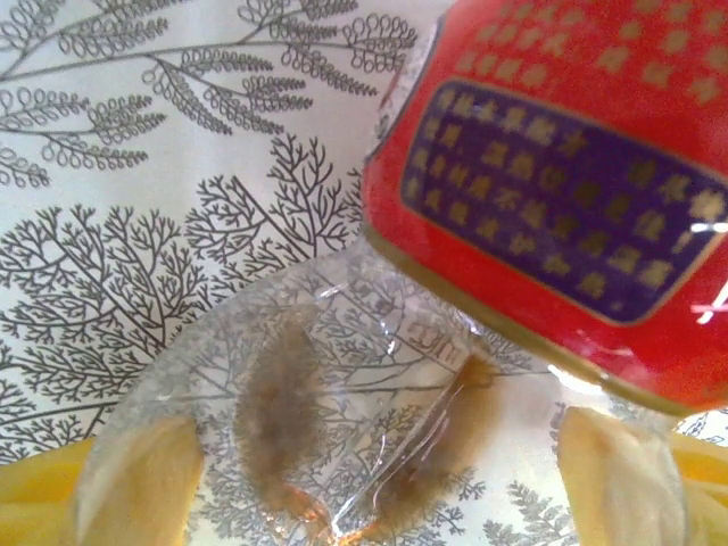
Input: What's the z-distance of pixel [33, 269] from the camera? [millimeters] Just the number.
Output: 84
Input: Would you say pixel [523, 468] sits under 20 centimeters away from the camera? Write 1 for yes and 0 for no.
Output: 1
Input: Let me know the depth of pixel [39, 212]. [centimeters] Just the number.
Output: 8
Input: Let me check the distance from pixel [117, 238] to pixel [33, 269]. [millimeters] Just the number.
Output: 17
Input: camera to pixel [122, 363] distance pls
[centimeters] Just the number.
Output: 9
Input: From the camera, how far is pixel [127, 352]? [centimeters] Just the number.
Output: 9
